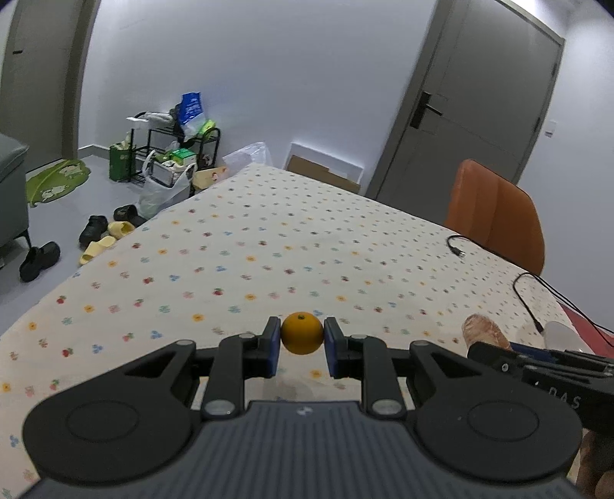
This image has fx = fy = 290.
Tell me the distance between the camera and the point at x=365, y=229. I need it in millimeters. Format: JSON
Answer:
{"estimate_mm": 400}
The point at x=340, y=42 to the point at x=501, y=190, how far in millimeters? Format: JSON
Answer:
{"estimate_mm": 1275}
How far from the camera would you say the point at x=501, y=190 is in millimeters? Format: JSON
Answer:
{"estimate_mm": 650}
Does the camera see the point at x=287, y=147 at a greater distance than the point at x=496, y=359? Format: JSON
Answer:
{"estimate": true}
Which has the lower depth value, the point at x=335, y=270 or the point at x=361, y=66? Format: JSON
Answer:
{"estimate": "point at x=335, y=270"}
Distance, the point at x=496, y=359 to the point at x=365, y=229 in millimeters? Format: JSON
Answer:
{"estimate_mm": 282}
